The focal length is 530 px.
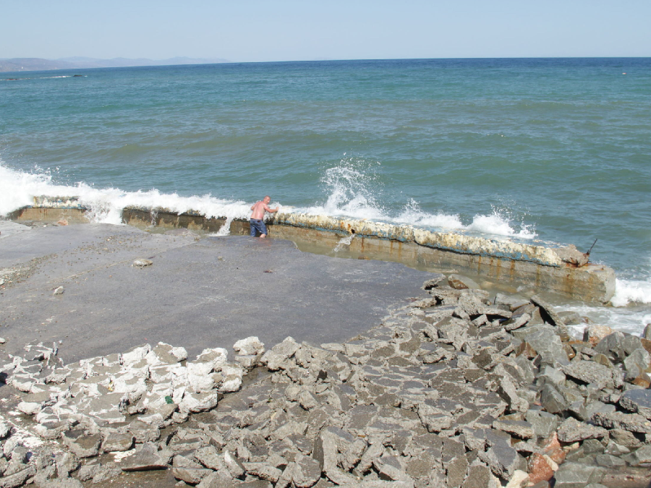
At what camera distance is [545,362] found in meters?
6.10

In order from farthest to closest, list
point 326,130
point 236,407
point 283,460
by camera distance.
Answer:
1. point 326,130
2. point 236,407
3. point 283,460

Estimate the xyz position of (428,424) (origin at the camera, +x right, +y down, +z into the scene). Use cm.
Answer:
(95, 167, 484)

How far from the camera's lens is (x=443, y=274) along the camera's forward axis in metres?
9.25

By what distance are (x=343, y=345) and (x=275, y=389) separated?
3.55ft

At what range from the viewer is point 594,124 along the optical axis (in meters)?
21.8

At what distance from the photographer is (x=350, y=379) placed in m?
5.59

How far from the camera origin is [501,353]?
6.29 m

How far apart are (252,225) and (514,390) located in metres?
7.51

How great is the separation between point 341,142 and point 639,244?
12237 millimetres

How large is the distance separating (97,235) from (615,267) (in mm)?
10693

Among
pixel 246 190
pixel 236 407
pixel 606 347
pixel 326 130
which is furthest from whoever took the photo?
pixel 326 130

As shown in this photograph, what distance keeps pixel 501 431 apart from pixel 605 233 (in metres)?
8.27

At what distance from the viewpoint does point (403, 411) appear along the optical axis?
5083 millimetres

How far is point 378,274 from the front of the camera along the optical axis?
911 centimetres

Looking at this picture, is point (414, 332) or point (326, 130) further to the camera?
point (326, 130)

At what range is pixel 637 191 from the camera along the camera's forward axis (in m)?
13.9

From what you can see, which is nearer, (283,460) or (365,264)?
(283,460)

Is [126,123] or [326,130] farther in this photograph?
[126,123]

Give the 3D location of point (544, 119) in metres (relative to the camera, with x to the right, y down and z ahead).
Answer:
(9.91, -5.64, 23.53)

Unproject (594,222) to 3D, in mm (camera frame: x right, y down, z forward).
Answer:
(6242, -504, 11986)

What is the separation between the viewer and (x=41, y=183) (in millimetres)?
16231

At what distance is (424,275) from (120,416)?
538 cm
